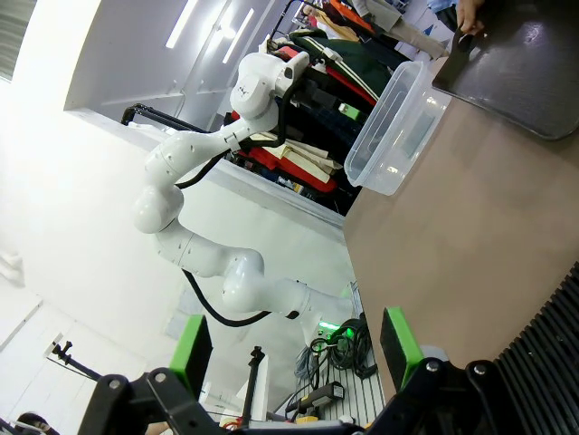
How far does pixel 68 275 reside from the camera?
7.394 ft

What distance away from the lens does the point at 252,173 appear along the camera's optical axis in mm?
2384

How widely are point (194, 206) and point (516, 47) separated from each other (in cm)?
184.8

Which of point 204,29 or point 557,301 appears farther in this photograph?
point 204,29

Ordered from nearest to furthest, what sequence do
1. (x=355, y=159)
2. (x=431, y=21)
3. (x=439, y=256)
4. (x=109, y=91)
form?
(x=439, y=256), (x=355, y=159), (x=109, y=91), (x=431, y=21)

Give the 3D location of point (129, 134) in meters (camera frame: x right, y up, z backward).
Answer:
(-1.066, 0.601, -1.926)

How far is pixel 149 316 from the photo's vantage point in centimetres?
231.6

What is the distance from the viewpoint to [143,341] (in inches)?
96.08

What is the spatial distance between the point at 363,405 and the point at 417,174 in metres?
0.55

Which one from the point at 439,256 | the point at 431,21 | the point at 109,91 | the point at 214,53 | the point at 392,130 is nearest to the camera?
the point at 439,256

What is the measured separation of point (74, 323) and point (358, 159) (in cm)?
290.0

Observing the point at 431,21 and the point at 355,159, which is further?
the point at 431,21

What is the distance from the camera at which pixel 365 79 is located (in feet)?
5.37

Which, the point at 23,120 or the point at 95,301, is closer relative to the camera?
the point at 23,120

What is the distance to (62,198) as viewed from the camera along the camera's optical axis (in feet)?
6.51

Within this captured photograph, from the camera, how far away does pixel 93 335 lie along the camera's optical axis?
8.063ft

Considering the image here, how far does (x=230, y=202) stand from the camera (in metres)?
1.95

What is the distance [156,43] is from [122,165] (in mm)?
1437

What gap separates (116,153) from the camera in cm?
184.9

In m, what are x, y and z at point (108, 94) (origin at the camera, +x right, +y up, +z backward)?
(-1.476, 1.054, -2.204)

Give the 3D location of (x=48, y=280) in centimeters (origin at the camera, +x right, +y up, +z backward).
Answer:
(-214.7, -48.7, -229.9)

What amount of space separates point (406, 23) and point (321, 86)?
2724 millimetres

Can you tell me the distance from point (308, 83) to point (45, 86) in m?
2.09
